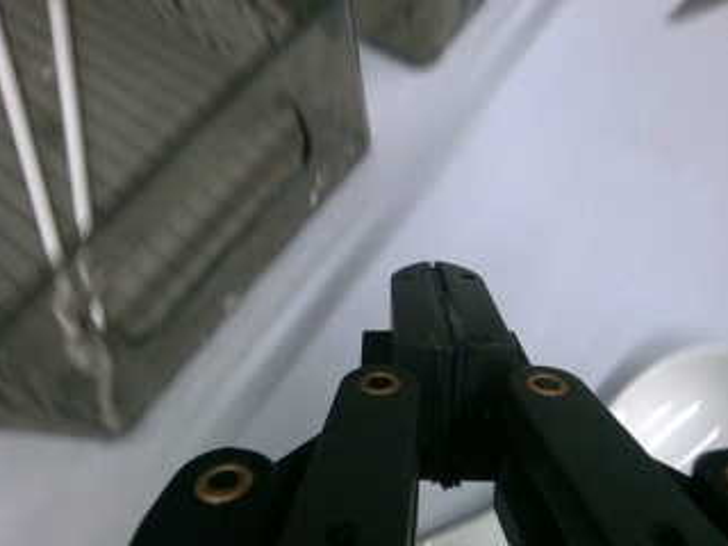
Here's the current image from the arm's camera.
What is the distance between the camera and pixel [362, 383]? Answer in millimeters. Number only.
70
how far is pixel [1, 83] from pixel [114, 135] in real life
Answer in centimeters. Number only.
7.2
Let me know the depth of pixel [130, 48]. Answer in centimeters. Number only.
24.0
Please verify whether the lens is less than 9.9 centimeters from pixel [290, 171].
No.
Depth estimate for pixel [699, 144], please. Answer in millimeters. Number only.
188
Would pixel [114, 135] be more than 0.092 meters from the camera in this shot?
Yes.
